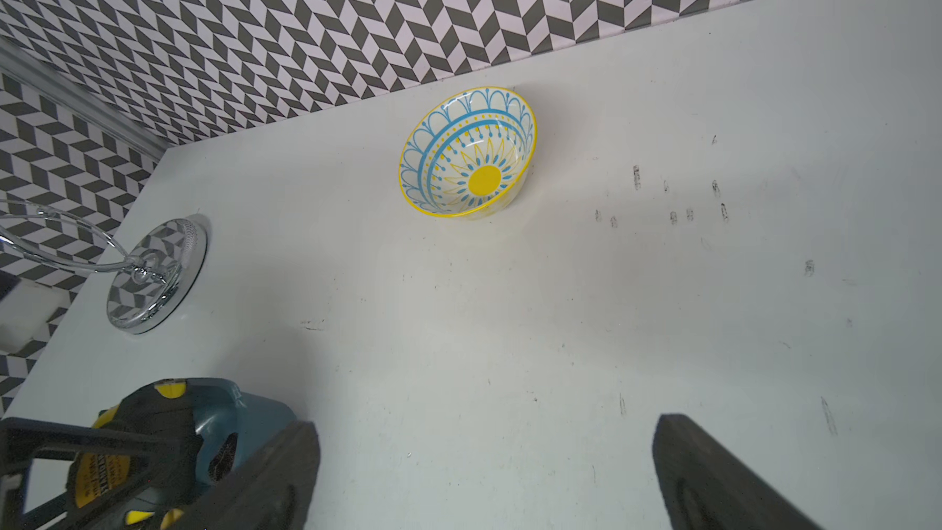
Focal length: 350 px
* **left/right shift for the patterned bowl at x=470, y=147:** Right: 8 millimeters.
* **end effector to the patterned bowl at x=470, y=147 axial:** 269 millimeters.
